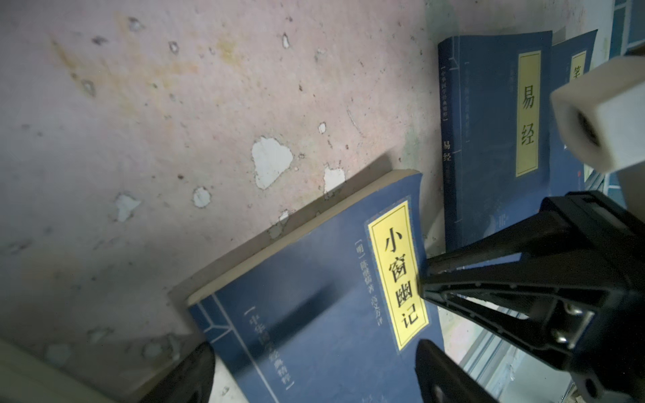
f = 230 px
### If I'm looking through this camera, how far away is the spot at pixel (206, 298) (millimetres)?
83 mm

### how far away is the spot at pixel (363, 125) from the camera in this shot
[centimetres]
12.3 cm

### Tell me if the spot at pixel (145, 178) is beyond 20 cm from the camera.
no

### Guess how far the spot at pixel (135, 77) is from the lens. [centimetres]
7.2 cm

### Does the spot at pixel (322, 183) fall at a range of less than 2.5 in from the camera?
no

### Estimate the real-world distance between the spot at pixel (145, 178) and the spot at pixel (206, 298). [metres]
0.044 m

